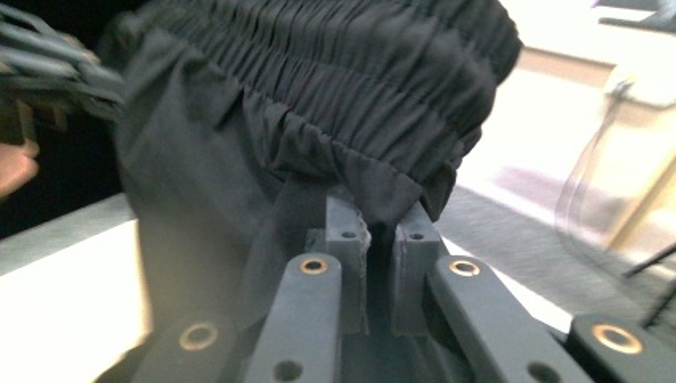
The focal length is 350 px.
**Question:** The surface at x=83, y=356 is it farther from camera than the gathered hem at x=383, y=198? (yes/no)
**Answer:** Yes.

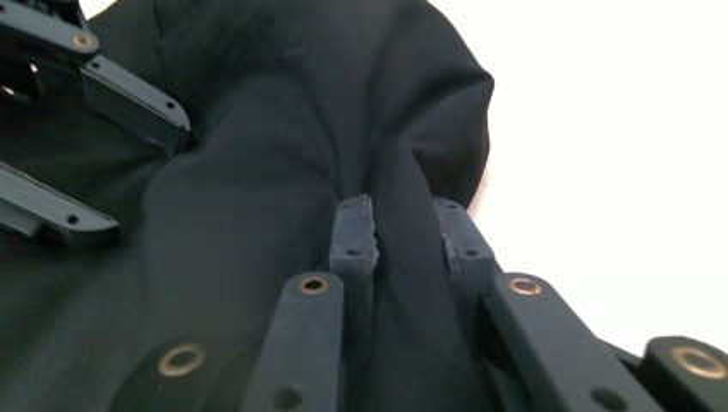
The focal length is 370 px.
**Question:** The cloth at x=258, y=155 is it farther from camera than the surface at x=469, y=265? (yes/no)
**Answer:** Yes.

